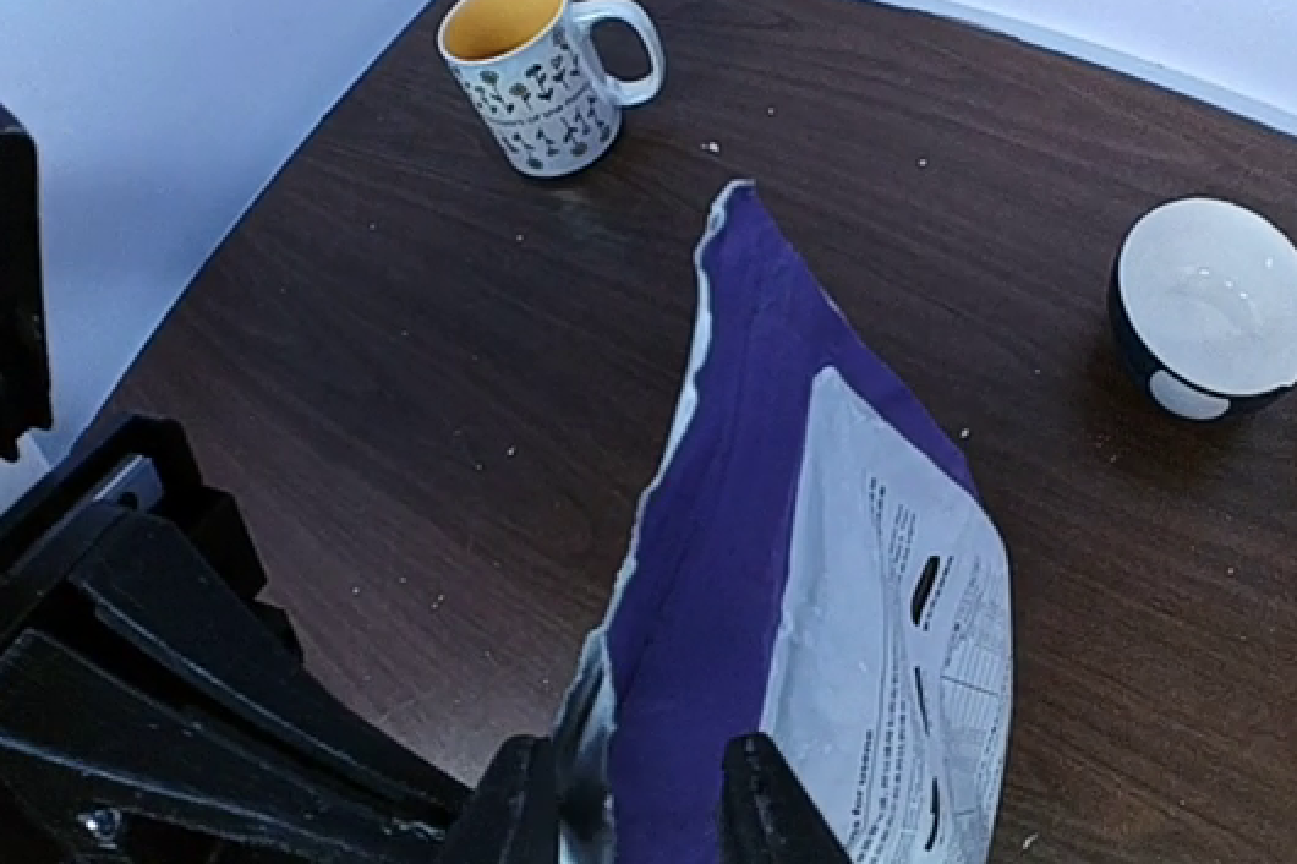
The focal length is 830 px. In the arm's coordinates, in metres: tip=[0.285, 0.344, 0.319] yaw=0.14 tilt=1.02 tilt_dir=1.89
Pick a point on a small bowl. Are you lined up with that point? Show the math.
Small bowl: pixel (1212, 294)
Spot straight below the gripper: (645, 770)
Offset right in the image ~ 0.242 m
Offset up in the image ~ 0.203 m
Image right, in the arm's axes = (cos(yaw), sin(yaw)) = (cos(0.14), sin(0.14)) = (0.990, 0.140)
Image up, in the arm's axes = (-sin(yaw), cos(yaw)) = (-0.140, 0.990)
Move = offset right * image right + offset up * image up = 0.242 * (0.990, 0.140) + 0.203 * (-0.140, 0.990) = (0.211, 0.235) m
Goal = tip + move = (0.285, 0.344) + (0.211, 0.235) = (0.496, 0.579) m
Length of the move = sqrt(0.211**2 + 0.235**2) = 0.316 m
Lined up (within 0.02 m)? 0.316 >= 0.02, so no
